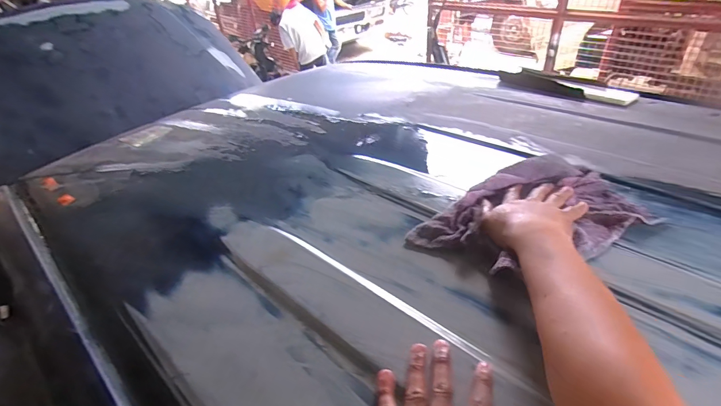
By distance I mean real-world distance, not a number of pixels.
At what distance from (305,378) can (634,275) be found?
1.225ft

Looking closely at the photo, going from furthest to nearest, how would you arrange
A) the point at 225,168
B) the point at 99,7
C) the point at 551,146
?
the point at 99,7
the point at 225,168
the point at 551,146

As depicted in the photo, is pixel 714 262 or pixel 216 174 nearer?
pixel 714 262

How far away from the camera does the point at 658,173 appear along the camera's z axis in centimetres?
58.6

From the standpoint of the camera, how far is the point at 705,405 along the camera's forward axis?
0.314 meters

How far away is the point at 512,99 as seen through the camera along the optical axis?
893 millimetres

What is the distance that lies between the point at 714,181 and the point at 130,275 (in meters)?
0.855

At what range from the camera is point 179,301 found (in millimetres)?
476

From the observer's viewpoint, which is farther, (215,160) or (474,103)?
(474,103)

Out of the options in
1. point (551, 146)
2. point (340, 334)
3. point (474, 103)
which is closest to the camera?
point (340, 334)

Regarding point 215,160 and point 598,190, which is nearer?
point 598,190

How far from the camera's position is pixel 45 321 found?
0.490 m

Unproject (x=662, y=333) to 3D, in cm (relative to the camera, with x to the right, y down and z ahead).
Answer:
(29.3, 12.6, 36.3)

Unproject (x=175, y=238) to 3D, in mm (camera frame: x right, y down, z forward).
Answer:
(-275, 53, 555)

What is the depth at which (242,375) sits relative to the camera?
380mm

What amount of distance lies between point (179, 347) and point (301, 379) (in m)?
0.154

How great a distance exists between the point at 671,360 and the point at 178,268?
1.852 ft

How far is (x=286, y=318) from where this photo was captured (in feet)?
1.378

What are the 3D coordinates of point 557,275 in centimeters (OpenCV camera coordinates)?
(17.8, 6.5, 33.7)

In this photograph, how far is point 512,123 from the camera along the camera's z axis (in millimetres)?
771

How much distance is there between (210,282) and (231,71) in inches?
85.30

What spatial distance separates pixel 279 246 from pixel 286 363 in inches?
6.69

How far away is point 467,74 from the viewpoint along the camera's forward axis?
50.75 inches
